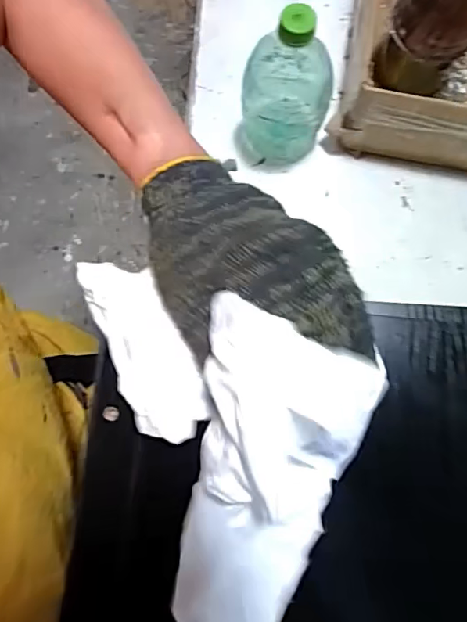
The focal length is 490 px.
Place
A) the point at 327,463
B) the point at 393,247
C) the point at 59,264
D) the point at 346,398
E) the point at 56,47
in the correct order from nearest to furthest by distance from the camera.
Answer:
the point at 346,398, the point at 327,463, the point at 56,47, the point at 393,247, the point at 59,264

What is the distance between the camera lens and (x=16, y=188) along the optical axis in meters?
1.439

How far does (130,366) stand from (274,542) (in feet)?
0.378

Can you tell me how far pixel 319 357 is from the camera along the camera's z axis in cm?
20.3

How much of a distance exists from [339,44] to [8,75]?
1.300 meters

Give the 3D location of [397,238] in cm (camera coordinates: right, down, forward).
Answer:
(18.2, -8.3, 53.0)

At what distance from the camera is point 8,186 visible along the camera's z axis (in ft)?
4.741

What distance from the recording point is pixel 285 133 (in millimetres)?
490

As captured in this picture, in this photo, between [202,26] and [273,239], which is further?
[202,26]

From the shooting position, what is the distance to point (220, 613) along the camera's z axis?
0.863ft

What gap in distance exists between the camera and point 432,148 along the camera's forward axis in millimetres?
502

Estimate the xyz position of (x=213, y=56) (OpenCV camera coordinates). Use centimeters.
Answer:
(-2.6, -31.7, 55.8)

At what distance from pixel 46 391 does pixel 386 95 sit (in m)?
0.373

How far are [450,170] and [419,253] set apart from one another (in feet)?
0.363

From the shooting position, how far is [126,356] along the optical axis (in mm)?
289

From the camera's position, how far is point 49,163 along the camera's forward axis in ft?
4.725

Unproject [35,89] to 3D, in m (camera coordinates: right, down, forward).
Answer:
(-0.632, -0.707, 1.467)

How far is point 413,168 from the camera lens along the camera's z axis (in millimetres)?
540

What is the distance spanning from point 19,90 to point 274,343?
5.262 ft

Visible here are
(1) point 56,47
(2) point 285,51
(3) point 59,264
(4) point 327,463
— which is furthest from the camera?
(3) point 59,264

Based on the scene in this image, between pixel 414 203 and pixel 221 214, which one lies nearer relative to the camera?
pixel 221 214

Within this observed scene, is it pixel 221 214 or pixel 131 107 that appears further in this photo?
pixel 131 107

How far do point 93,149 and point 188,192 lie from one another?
1.309 meters
